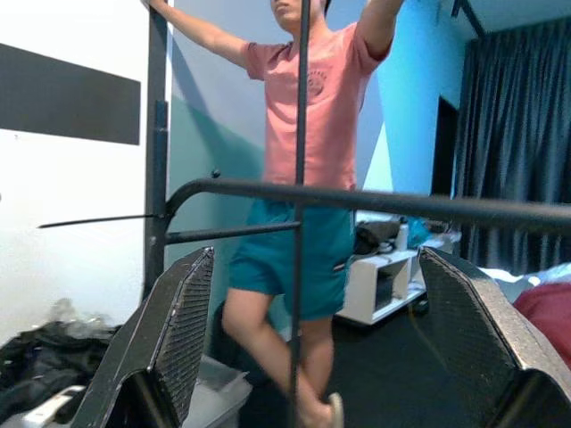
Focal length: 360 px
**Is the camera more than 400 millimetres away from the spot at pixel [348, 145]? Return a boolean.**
true

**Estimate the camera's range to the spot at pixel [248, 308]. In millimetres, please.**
1020 millimetres

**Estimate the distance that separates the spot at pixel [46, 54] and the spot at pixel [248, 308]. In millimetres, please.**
836 millimetres

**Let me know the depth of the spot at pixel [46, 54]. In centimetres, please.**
89.1 centimetres

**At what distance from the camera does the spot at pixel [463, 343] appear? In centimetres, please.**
8.2 centimetres

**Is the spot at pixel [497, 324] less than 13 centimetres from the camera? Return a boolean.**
true

